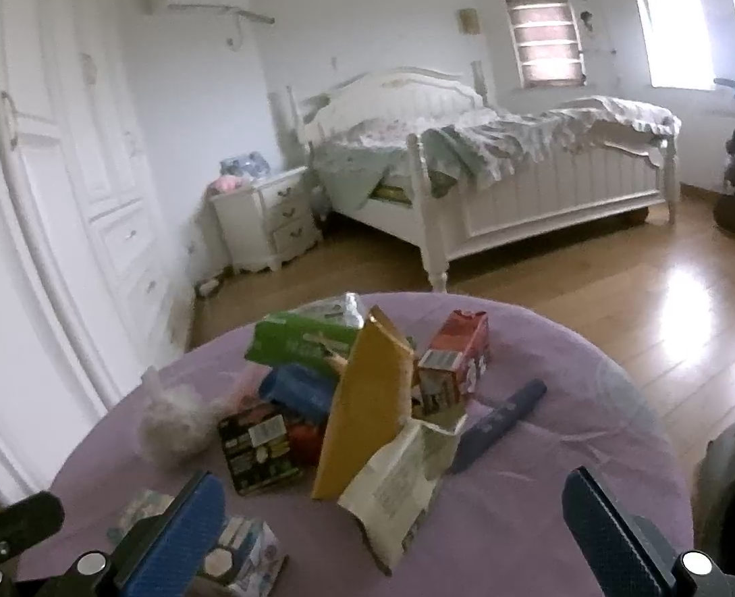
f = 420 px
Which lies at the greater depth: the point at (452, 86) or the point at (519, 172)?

point at (452, 86)

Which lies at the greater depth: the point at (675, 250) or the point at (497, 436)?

point at (675, 250)

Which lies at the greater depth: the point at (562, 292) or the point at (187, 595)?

point at (562, 292)

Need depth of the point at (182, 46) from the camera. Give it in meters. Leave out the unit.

2.44

